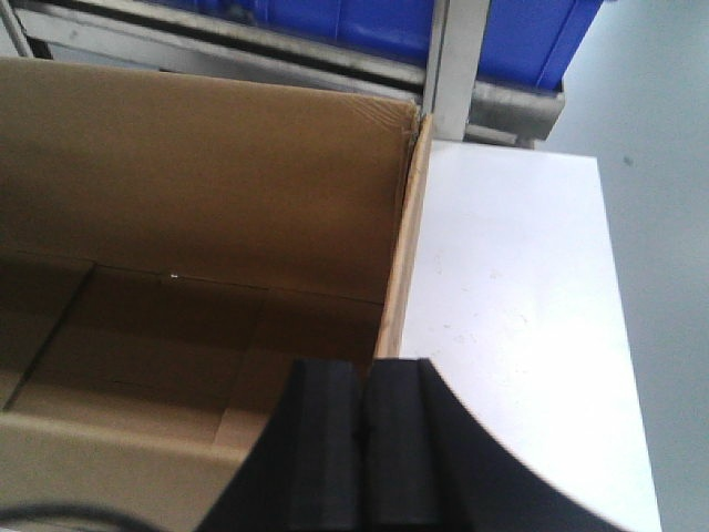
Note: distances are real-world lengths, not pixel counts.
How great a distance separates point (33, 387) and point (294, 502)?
1.644 ft

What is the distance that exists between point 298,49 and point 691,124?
185.5 centimetres

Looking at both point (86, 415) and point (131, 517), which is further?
point (86, 415)

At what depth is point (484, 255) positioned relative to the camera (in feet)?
2.061

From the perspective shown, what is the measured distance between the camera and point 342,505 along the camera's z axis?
0.071 m

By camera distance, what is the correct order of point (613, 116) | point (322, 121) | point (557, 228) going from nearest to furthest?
point (322, 121)
point (557, 228)
point (613, 116)

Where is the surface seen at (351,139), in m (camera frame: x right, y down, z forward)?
(-0.001, -0.078, 0.398)

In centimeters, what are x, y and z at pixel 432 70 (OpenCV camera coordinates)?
(9.8, -22.0, 68.7)

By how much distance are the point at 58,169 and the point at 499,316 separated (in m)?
0.435

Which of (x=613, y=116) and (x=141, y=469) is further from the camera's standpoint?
(x=613, y=116)

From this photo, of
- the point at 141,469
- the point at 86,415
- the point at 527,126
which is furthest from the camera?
the point at 527,126

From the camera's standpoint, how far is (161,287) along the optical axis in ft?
1.801

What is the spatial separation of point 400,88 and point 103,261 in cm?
43.4

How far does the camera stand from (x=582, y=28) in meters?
0.680

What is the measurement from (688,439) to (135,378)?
4.046ft

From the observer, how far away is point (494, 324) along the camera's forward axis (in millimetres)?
568

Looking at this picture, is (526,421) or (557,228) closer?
(526,421)

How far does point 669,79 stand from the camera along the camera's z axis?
88.19 inches

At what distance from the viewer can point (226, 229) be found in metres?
0.489

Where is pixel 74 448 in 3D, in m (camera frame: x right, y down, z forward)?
(-0.112, 0.081, 0.223)

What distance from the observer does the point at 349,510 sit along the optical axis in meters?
0.071

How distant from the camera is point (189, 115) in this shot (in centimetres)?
40.3

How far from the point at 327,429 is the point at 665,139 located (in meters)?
2.238
